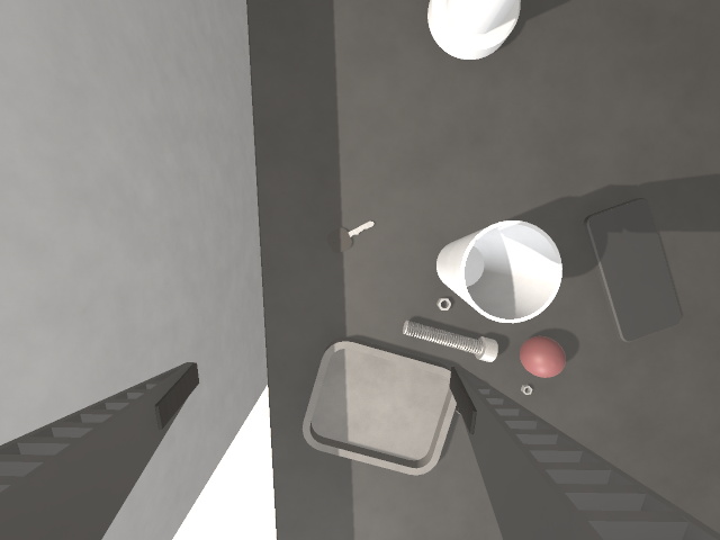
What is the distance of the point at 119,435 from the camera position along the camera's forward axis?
0.231 feet

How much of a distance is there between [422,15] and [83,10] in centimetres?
40.5

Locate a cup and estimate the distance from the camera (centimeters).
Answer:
[503,270], 31.6 centimeters

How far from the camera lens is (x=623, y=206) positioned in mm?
348

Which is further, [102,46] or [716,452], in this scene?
[102,46]

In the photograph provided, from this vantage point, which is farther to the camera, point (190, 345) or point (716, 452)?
point (190, 345)

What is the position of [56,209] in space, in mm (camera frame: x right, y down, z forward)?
(-323, -64, 343)

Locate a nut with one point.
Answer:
(448, 304)

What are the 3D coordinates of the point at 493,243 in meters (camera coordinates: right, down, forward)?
(0.129, -0.026, 0.313)

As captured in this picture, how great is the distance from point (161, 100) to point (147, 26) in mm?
107

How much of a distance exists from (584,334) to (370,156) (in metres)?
0.31

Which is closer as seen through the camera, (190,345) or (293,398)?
(293,398)

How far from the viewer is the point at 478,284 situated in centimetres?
34.5

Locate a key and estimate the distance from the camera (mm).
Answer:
[344, 237], 347 mm

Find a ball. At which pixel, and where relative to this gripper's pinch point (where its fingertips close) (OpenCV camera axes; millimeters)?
(542, 357), offset (195, 54, 221)

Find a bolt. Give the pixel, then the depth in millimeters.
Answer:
(477, 345), 343 millimeters

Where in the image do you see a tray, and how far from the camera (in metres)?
(379,406), 0.360 metres

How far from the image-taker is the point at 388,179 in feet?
1.14

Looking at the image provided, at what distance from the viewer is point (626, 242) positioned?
351mm

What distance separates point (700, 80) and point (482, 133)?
9.68 inches

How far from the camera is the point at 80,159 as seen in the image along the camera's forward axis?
375 mm

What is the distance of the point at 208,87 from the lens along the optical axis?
2.419ft

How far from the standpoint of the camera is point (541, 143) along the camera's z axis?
35.0cm
